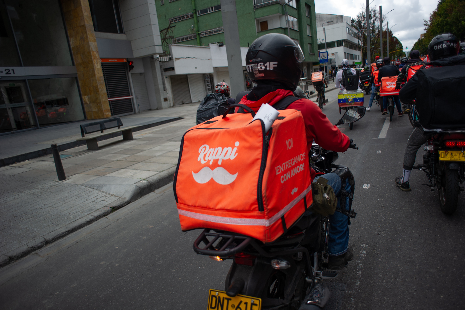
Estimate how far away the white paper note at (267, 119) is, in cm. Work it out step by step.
Edge pixels: (278, 111), (265, 131)
True span: about 12.2 cm
Span in the image = sqrt((278 - 265)^2 + (131 - 111)^2) = 24 px
Focal length: about 300 px
Distance = focal length * true span / span in the image = 300 * 12.2 / 24 = 152.5 cm
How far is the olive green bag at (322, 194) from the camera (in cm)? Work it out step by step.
Edge pixels: (324, 177), (324, 215)
True span: about 24.1 cm
Span in the image = 215 - 177 = 38 px
Distance = focal length * true span / span in the image = 300 * 24.1 / 38 = 190.3 cm
